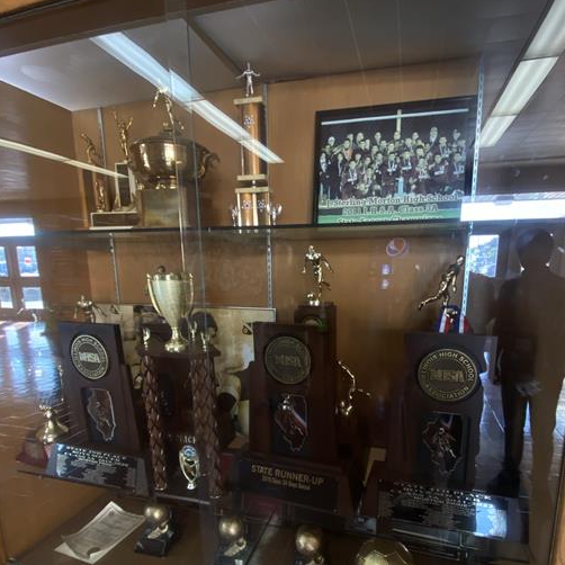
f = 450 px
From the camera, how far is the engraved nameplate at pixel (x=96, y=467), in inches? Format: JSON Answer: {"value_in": 49.4}
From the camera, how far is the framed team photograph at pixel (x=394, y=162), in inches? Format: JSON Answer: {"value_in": 45.7}
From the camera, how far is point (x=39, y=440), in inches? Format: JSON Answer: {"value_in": 52.6}
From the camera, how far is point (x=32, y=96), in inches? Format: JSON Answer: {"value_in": 51.9}
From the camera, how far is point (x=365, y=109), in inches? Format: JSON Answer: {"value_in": 46.5}
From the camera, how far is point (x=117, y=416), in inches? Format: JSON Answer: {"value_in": 49.5}
